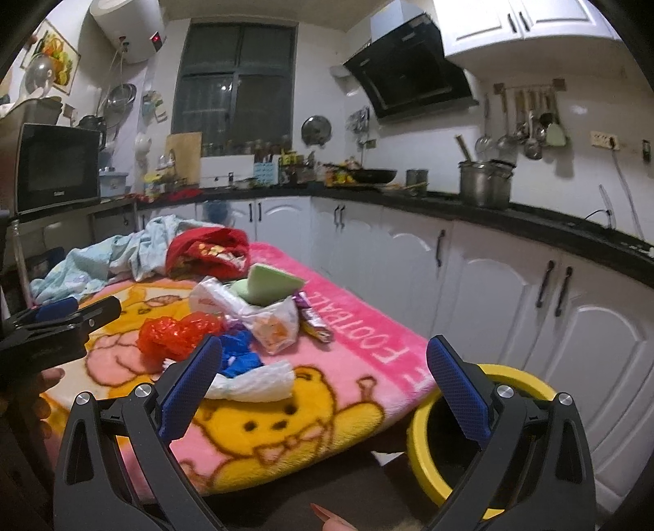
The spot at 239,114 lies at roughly 1.9 m from the camera.
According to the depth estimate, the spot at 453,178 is 1.3 m from the camera.
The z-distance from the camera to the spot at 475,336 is 0.7 m.
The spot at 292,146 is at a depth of 2.2 m.
